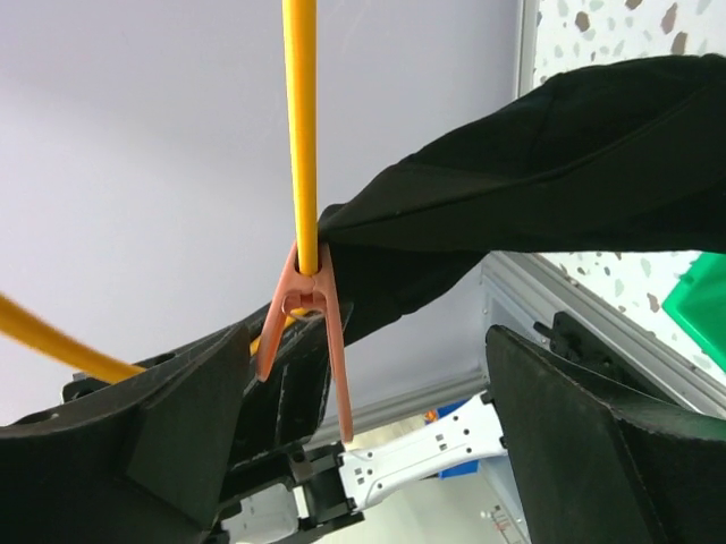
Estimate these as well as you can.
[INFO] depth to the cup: not in frame
